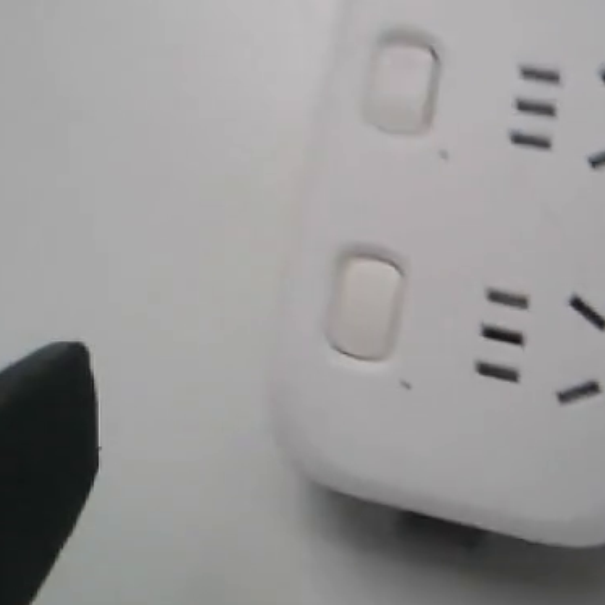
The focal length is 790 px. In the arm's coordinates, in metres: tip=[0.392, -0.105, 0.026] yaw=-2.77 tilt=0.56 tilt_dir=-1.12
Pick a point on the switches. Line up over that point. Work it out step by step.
Switches: pixel (364, 304)
Where the gripper would land: (418, 420)
Offset right in the picture ≈ -0.009 m
Offset up in the picture ≈ 0.021 m
Picture right, in the arm's axes = (cos(yaw), sin(yaw)) = (cos(-2.77), sin(-2.77)) = (-0.932, -0.363)
Picture up, in the arm's axes = (-sin(yaw), cos(yaw)) = (0.363, -0.932)
Move = offset right * picture right + offset up * picture up = -0.009 * (-0.932, -0.363) + 0.021 * (0.363, -0.932) = (0.016, -0.016) m
Target = tip + move = (0.392, -0.105) + (0.016, -0.016) = (0.408, -0.121) m
Length of the move = sqrt(0.016^2 + (-0.016)^2) = 0.023 m
Lined up before the move (within 0.02 m)? 0.023 >= 0.02, so no
